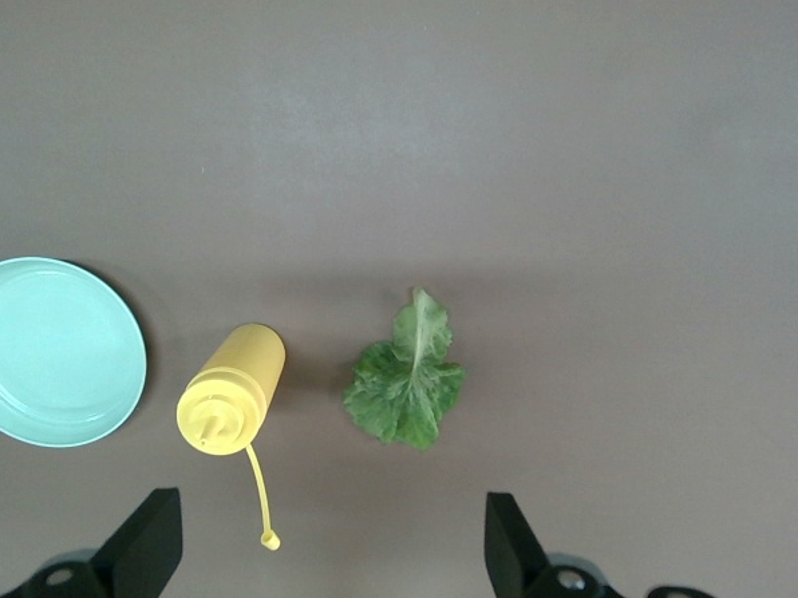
<question>how far till the fingertips are even with the leaf seen at [403, 389]
No need to be exact. Spell it out.</question>
<answer>fifteen inches</answer>
<question>depth from camera for the yellow squeeze bottle
No need to be exact. Spell it out.</question>
<answer>fifteen inches</answer>
<question>How far does the leaf seen at [403, 389] sit to either side of the jaws? No need to be exact. Spell it out.</question>
<answer>two inches right</answer>
<question>Relative to the TCP, is the yellow squeeze bottle off to the right? Answer yes or no.</question>
<answer>no</answer>
